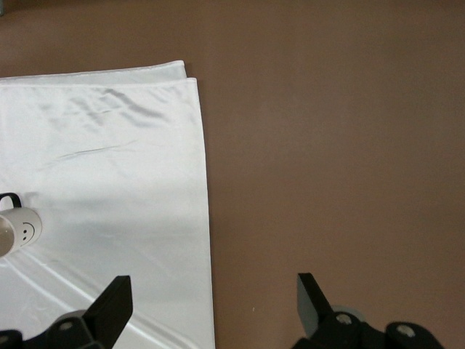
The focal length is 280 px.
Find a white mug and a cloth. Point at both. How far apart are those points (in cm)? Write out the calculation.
White mug: pixel (19, 223), depth ≈ 57.5 cm
Cloth: pixel (102, 150), depth ≈ 61.8 cm
Gap in the image plane ≈ 21.6 cm
Depth gap = 61.8 - 57.5 = 4.3 cm
Straight-line distance = √(gap in the image plane² + depth gap²) = √(21.6² + 4.3²) = 22.0 cm
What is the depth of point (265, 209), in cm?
63.0
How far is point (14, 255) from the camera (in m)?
0.64
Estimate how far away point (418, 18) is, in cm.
59.9
